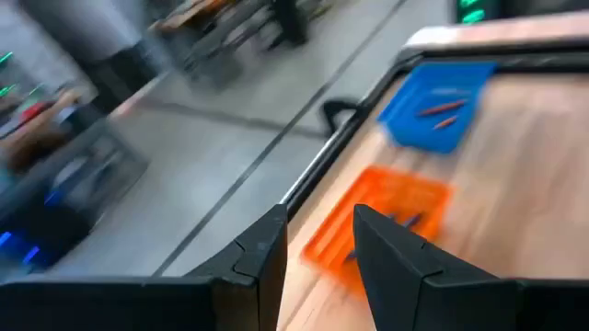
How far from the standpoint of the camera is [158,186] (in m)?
2.581

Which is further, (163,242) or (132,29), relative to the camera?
(132,29)

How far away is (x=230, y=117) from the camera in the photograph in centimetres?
296.0

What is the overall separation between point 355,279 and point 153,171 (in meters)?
2.854

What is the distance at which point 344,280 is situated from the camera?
33.5 centimetres

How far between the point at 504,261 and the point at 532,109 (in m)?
0.248

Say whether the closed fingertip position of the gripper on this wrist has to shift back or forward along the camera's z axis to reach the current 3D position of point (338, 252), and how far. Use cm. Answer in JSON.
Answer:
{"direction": "forward", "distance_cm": 27.2}

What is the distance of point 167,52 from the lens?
3503 millimetres

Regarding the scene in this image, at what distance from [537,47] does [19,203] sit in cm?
299.4

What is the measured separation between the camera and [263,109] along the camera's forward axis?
9.126ft

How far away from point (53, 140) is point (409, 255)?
331.9cm

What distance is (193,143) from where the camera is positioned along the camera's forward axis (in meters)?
2.883

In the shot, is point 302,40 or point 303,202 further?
point 302,40

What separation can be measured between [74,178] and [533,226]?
10.873ft

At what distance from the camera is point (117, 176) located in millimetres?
2963

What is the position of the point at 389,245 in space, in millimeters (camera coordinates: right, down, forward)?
(23, 19, 73)

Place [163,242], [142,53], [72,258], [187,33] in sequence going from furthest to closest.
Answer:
[142,53] → [187,33] → [72,258] → [163,242]

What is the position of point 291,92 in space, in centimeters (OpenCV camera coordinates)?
(-4.8, -70.8, 279.4)

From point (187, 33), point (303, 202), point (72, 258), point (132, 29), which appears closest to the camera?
point (303, 202)

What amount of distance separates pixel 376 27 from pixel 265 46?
158.0 cm

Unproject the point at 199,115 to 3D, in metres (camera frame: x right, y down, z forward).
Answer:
(-1.081, -0.586, 3.312)

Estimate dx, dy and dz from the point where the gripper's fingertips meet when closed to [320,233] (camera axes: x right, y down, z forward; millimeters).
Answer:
(19, 61, 250)

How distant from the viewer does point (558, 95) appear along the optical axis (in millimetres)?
421

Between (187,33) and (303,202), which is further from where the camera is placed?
(187,33)

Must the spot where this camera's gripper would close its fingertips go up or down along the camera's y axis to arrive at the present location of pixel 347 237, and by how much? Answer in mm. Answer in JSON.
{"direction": "down", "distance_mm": 72}

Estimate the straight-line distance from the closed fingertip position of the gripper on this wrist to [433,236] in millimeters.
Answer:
289

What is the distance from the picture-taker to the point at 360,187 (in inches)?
15.47
